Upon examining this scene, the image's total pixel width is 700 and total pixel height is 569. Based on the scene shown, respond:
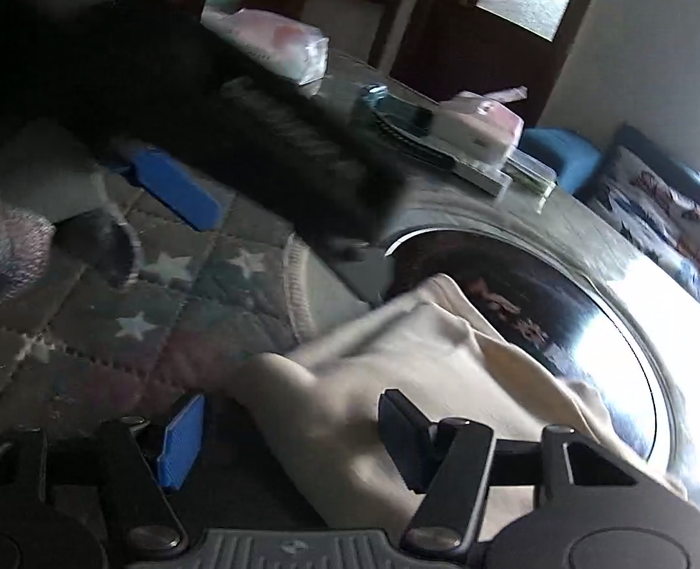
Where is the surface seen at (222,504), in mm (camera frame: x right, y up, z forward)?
(-42, -76, 148)

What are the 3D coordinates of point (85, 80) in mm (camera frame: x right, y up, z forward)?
(-55, 44, 84)

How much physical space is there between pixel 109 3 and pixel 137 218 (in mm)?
183

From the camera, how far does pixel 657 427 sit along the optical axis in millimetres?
267

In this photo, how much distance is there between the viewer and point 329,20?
2.397 m

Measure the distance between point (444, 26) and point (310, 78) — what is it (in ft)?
7.386

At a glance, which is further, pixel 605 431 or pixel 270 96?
pixel 605 431

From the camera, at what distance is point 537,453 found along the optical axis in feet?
0.288

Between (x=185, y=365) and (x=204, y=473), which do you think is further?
(x=185, y=365)

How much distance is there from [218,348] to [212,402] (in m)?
0.029

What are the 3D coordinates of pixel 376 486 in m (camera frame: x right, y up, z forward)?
(0.010, -0.063, 0.141)

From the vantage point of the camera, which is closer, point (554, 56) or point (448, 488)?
point (448, 488)

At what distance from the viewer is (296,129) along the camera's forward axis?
0.100m

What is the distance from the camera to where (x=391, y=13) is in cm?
228.2

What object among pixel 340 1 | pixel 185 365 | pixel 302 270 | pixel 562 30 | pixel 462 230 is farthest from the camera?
pixel 340 1

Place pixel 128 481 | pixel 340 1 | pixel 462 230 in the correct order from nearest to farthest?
pixel 128 481
pixel 462 230
pixel 340 1

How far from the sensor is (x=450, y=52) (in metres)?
2.350

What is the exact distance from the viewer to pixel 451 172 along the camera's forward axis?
1.497ft

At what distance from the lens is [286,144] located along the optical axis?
9.9cm

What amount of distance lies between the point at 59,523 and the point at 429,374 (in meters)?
0.159

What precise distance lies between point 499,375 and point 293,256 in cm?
13.0

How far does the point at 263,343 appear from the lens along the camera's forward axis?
0.211 m

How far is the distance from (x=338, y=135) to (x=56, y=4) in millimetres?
69
